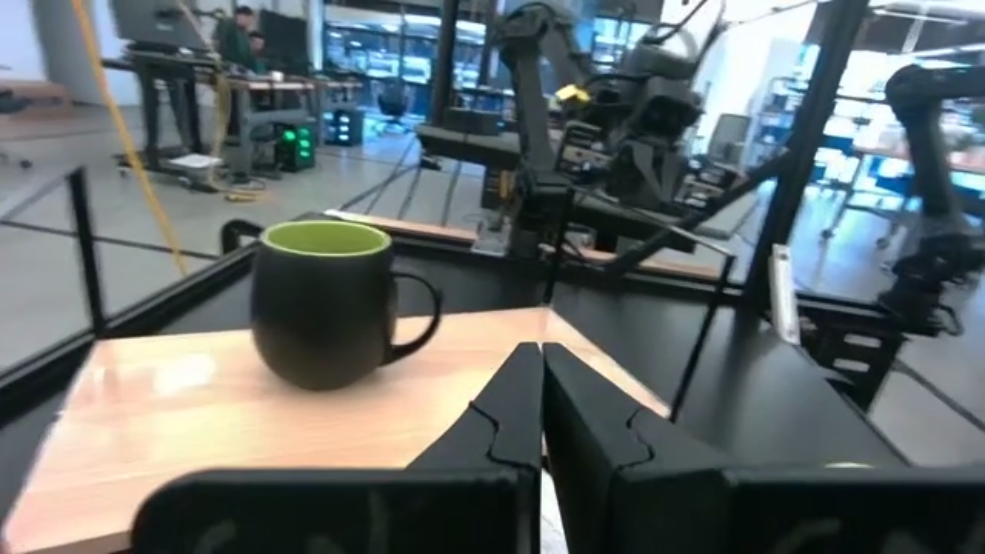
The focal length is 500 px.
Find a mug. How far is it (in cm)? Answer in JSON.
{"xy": [323, 297], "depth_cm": 31.9}
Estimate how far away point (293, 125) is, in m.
4.745
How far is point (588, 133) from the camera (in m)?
0.515
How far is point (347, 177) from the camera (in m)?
4.739
